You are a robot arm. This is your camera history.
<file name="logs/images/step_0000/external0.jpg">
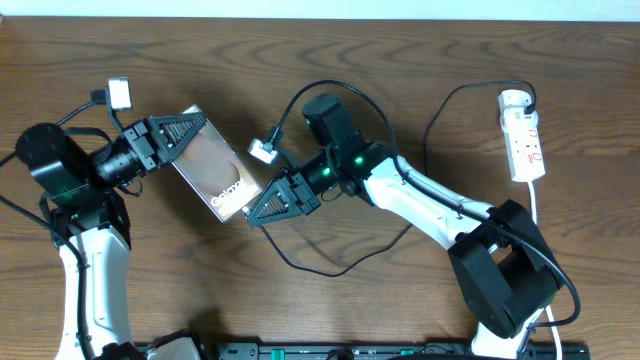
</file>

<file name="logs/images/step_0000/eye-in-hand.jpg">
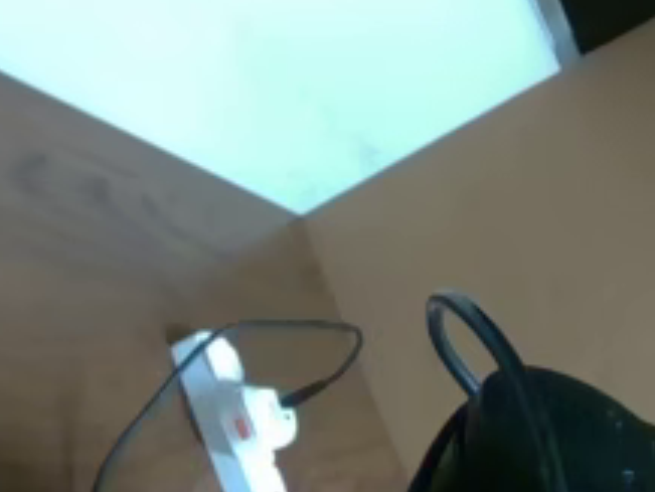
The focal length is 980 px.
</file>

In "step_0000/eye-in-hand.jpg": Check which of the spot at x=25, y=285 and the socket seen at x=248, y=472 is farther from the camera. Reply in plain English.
The socket seen at x=248, y=472 sits farther back.
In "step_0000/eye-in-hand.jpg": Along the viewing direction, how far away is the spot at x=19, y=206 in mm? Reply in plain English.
675 mm, roughly.
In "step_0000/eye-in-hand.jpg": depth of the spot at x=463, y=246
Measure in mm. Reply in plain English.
It's 1140 mm away.
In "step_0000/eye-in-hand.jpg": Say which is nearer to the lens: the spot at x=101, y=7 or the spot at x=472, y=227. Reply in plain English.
Pretty sure it's the spot at x=101, y=7.
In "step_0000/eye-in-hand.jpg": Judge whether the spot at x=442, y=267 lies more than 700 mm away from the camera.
yes
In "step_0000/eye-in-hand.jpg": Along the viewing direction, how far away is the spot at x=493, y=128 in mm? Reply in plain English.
1152 mm or so.
